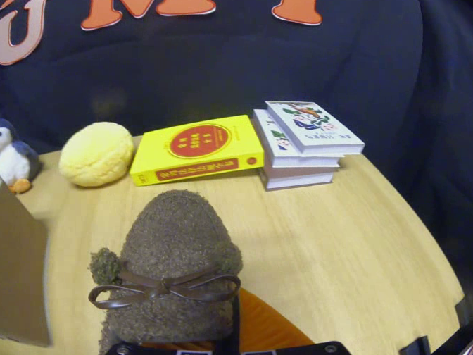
If you measured the yellow book with a tape, what would you get along its longest side in m? Just the number.
Answer:
0.262
Distance of the yellow book from the lens in m? Just the number.
Answer:
0.452
